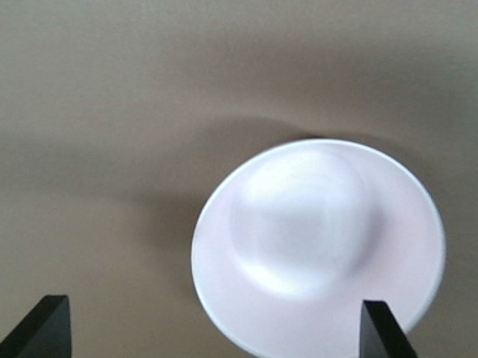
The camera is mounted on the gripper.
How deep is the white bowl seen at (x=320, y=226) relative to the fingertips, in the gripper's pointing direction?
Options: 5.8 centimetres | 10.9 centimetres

10.9 centimetres

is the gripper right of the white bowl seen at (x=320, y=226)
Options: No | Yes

No

